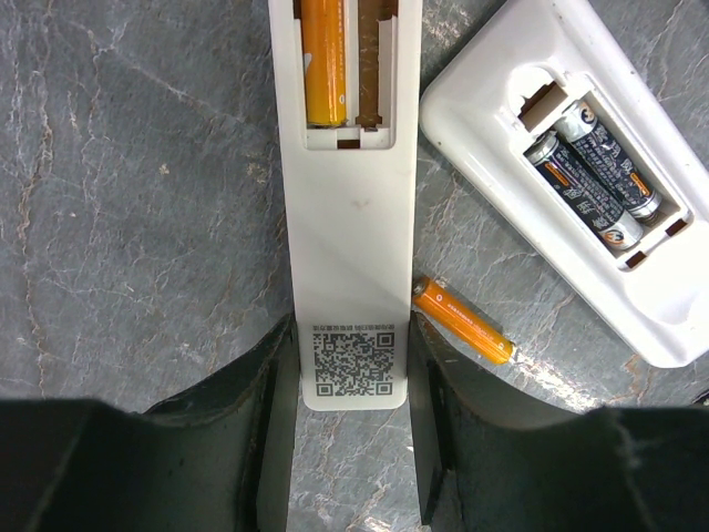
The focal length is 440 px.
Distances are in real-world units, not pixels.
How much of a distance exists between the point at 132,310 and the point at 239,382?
8.4 cm

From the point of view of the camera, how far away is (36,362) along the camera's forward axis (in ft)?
0.516

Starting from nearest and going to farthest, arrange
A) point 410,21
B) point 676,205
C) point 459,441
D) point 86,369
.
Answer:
point 459,441
point 410,21
point 676,205
point 86,369

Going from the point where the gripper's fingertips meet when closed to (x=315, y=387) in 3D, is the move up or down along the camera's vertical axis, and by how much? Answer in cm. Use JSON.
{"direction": "down", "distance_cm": 2.0}

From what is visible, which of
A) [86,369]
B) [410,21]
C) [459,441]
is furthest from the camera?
[86,369]

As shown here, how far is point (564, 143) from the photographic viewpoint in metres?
0.119

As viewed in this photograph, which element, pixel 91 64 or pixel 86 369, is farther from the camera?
pixel 86 369

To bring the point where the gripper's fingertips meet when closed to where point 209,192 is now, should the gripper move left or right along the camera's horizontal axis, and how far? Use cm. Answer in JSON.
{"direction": "left", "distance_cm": 4.4}

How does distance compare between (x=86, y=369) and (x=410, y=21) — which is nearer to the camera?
(x=410, y=21)

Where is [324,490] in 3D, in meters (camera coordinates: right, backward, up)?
(-0.017, -0.192, -0.099)

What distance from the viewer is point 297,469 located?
186mm

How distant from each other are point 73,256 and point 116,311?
0.023 metres

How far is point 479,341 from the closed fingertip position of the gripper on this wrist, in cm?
4.4

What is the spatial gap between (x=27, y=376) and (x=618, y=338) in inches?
8.76

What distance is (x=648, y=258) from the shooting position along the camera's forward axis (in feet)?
0.413

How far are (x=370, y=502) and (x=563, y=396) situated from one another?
9.7cm

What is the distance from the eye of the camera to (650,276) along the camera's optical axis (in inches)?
5.05

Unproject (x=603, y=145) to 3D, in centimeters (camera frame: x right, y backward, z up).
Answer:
(6.6, -11.7, 3.3)

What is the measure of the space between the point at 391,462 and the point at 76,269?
0.468ft

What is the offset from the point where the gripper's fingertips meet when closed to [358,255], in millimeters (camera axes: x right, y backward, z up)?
(2, 27, 23)

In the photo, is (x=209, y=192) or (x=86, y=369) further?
(x=86, y=369)

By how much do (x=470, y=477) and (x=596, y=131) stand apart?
0.097m

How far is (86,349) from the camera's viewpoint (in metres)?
0.156

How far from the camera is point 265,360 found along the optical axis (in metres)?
0.101

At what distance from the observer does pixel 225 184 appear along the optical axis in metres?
0.133

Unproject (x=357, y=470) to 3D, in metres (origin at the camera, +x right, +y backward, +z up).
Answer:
(-0.002, -0.187, -0.088)

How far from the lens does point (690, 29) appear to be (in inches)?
4.76
